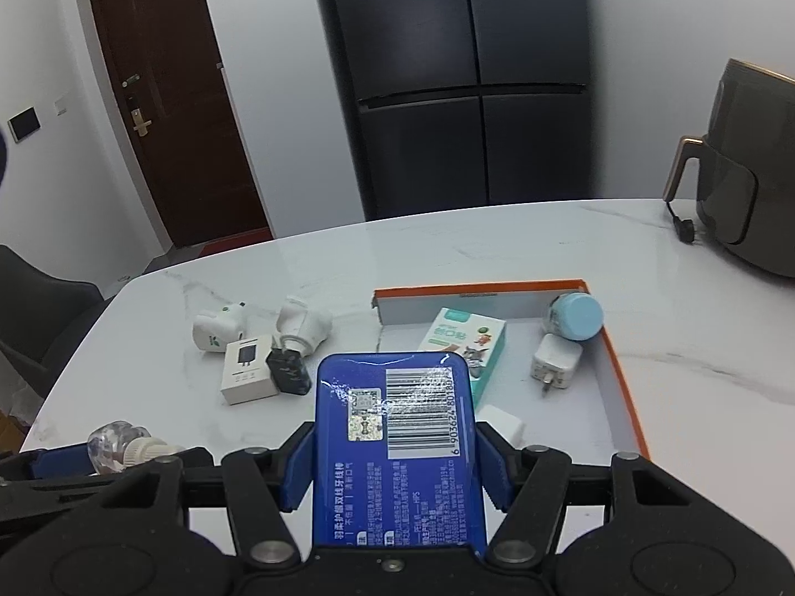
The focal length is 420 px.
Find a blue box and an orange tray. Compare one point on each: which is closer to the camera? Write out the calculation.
Blue box: at (399, 443), depth: about 12.5 cm
Orange tray: at (621, 382), depth: about 31.2 cm
Depths: 12.5 < 31.2
Closer to the camera: blue box
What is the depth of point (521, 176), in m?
1.374
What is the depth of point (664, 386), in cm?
35.0
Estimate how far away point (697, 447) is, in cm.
29.2
